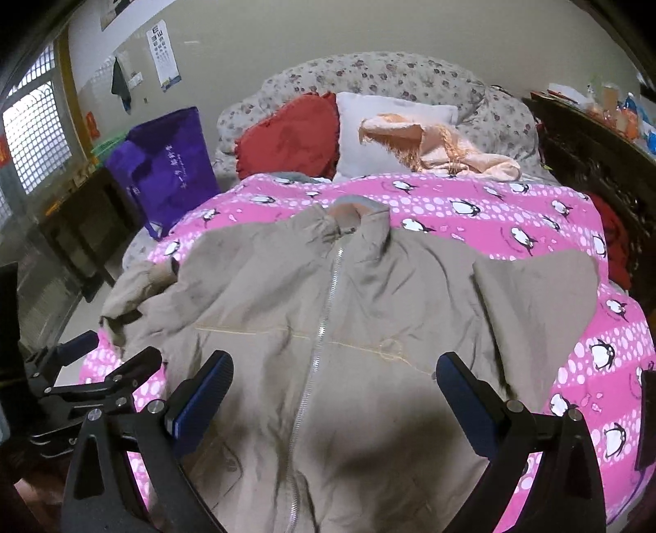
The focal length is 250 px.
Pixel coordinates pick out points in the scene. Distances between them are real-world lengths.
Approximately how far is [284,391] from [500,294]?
25.4 centimetres

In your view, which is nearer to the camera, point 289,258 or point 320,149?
point 289,258

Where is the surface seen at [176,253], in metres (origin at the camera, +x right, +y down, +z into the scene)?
(-0.303, -0.053, 0.420)

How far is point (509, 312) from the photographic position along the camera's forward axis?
0.700ft

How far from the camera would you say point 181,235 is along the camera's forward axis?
46.1cm

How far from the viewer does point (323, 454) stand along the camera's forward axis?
0.209 m

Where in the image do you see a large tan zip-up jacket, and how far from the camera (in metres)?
[312,312], 0.311 metres

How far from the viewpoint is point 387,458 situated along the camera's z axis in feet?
0.648

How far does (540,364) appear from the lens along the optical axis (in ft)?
0.643

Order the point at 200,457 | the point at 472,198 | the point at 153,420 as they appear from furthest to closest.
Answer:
the point at 472,198, the point at 200,457, the point at 153,420

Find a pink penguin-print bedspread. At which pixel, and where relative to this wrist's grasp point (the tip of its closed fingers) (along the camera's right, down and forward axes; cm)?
(513, 213), offset (32.0, -15.7, 22.5)

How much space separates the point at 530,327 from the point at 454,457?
6.54 inches

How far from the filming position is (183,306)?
1.020 ft

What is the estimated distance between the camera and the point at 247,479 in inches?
6.63

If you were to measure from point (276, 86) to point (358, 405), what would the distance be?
1.048 m

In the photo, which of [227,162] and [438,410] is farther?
[227,162]

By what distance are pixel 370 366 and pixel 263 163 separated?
0.748 m

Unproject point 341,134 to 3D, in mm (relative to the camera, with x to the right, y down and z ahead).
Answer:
(28, -468, 710)

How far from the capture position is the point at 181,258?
0.411m
